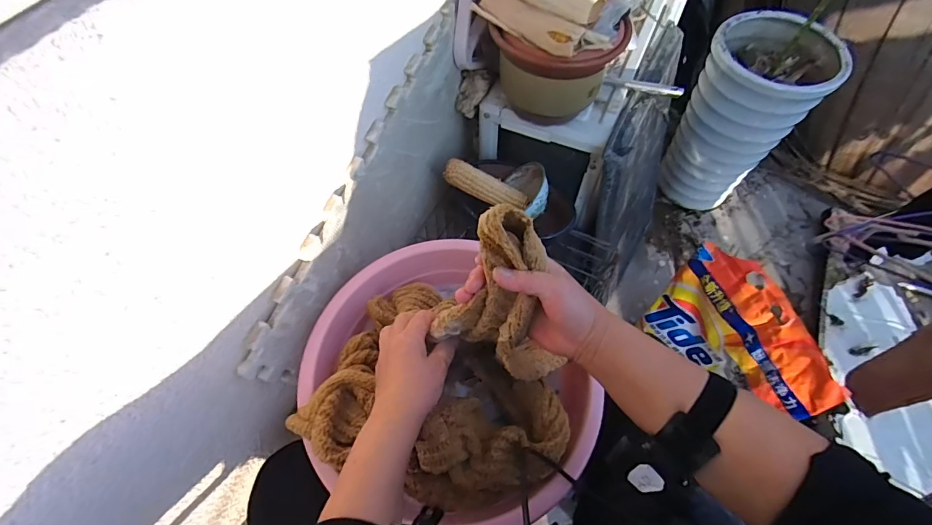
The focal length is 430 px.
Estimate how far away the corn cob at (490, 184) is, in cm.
74.2
